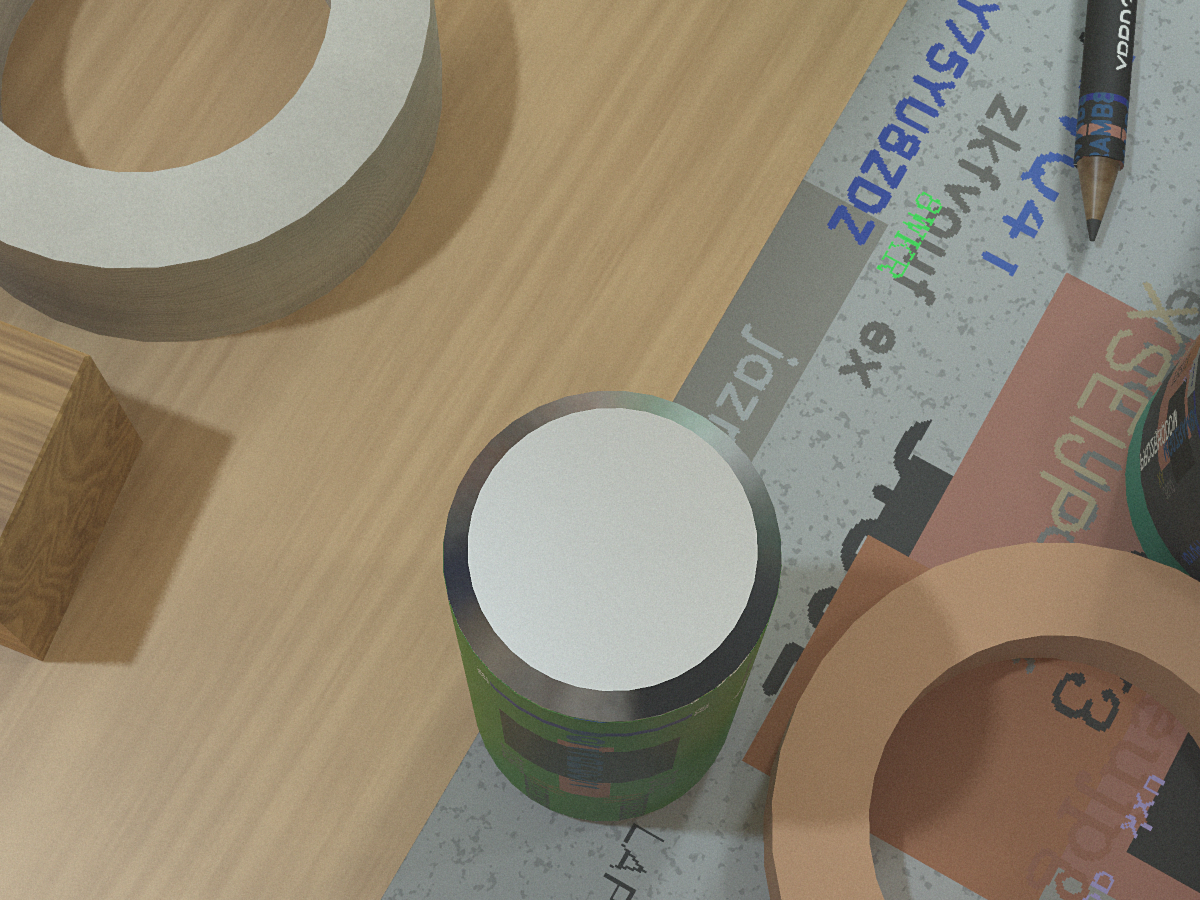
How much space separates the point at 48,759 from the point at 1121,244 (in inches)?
9.83

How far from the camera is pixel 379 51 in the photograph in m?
0.519

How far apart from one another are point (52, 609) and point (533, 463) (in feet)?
0.518

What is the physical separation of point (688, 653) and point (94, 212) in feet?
0.572

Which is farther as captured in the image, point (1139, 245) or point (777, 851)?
point (1139, 245)

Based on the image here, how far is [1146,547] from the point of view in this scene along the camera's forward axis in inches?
21.29

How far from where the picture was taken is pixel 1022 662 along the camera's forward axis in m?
0.537

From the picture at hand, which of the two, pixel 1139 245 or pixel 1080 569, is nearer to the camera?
pixel 1080 569

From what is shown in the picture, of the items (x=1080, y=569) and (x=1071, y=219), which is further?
(x=1071, y=219)

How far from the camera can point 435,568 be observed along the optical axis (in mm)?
541

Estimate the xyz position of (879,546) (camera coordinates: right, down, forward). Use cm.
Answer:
(5.8, 2.0, 54.3)

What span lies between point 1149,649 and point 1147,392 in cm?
6.5

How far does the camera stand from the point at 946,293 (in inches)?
21.96

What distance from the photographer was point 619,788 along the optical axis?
18.76 inches

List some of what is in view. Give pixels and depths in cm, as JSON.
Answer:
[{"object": "can", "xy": [609, 598], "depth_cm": 40.3}]

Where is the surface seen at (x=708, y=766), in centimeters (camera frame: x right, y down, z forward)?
(2.1, 6.3, 51.8)

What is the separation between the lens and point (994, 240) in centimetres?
56.1

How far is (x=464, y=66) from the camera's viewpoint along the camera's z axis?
57.0 cm
